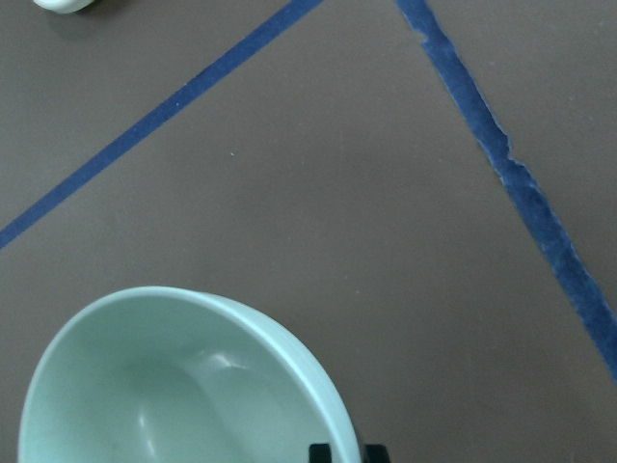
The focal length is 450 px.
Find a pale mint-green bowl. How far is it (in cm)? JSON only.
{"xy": [159, 375], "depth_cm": 19.5}
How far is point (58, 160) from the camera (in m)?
0.251
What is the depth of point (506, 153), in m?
0.160
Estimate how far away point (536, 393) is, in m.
0.154
